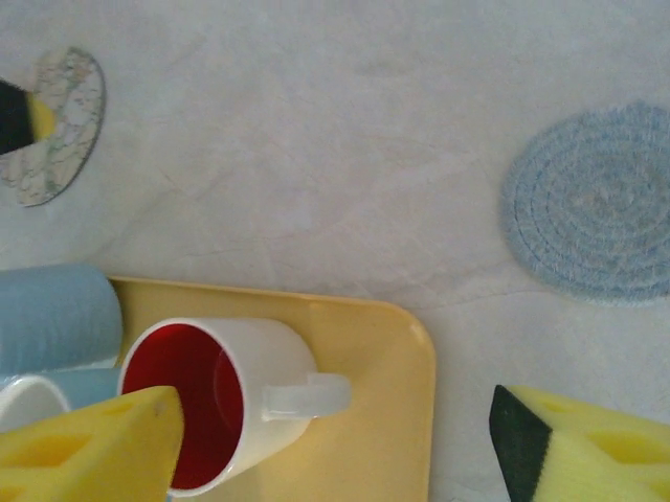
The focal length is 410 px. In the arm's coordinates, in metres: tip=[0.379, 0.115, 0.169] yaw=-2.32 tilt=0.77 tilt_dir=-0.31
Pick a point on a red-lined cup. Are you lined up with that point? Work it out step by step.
Red-lined cup: at (225, 403)
Where the gripper would land if lowered straight down: (439, 371)
Error right in the image ≈ -0.141 m
Error up in the image ≈ -0.022 m
Image right, in the arm's axes = (cos(yaw), sin(yaw)) = (cos(-2.32), sin(-2.32)) = (-0.681, -0.732)
Image up, in the arm's axes = (-sin(yaw), cos(yaw)) = (0.732, -0.681)
Move = error right · image right + error up · image up = -0.141 · (-0.681, -0.732) + (-0.022) · (0.732, -0.681) = (0.080, 0.118) m
New position = tip + move = (0.379, 0.115) + (0.080, 0.118) = (0.459, 0.233) m
Length of the move = √(0.080² + 0.118²) = 0.143 m
Lined up (within 0.02 m)? 0.143 ≥ 0.02, so no
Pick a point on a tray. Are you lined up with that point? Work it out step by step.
Tray: at (387, 429)
Where the gripper would land if lowered straight down: (439, 371)
Error right in the image ≈ -0.032 m
Error up in the image ≈ -0.033 m
Image right, in the arm's axes = (cos(yaw), sin(yaw)) = (cos(-2.32), sin(-2.32)) = (-0.681, -0.732)
Image up, in the arm's axes = (-sin(yaw), cos(yaw)) = (0.732, -0.681)
Move = error right · image right + error up · image up = -0.032 · (-0.681, -0.732) + (-0.033) · (0.732, -0.681) = (-0.002, 0.046) m
New position = tip + move = (0.379, 0.115) + (-0.002, 0.046) = (0.377, 0.161) m
Length of the move = √((-0.002)² + 0.046²) = 0.046 m
Lined up (within 0.02 m)? 0.046 ≥ 0.02, so no
